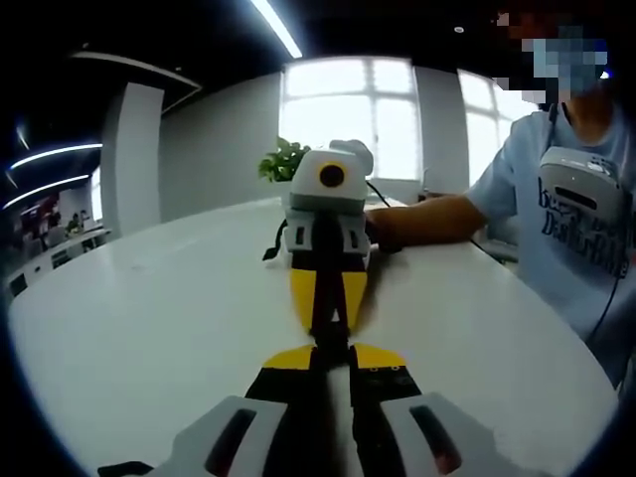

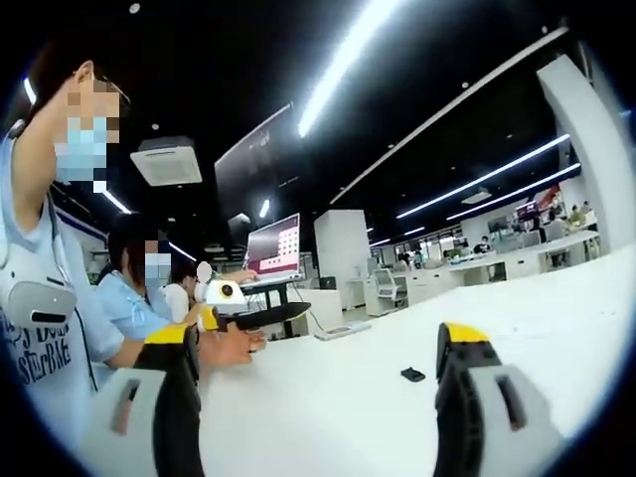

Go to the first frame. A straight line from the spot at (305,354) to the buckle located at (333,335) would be 3.6 cm long.
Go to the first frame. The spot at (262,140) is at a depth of 207.4 cm.
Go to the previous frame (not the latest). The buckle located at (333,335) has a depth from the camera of 12.3 cm.
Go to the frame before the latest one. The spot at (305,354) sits 9.0 cm from the camera.
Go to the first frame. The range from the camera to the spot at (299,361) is 8.5 cm.
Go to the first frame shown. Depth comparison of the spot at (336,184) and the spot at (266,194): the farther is the spot at (266,194).
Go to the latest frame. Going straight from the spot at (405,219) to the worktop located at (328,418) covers 530.5 cm.
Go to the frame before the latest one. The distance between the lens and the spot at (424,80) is 152.3 cm.
